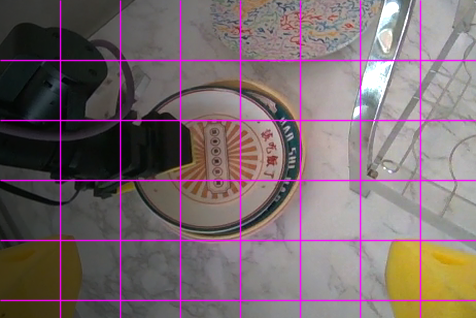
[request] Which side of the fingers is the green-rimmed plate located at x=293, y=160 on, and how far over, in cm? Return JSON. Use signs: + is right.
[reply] {"right_cm": 6.5}
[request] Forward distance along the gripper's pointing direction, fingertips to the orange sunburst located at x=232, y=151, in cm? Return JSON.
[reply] {"answer_cm": 34.3}
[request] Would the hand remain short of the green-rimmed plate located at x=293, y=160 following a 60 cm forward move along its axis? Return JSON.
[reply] {"answer": false}
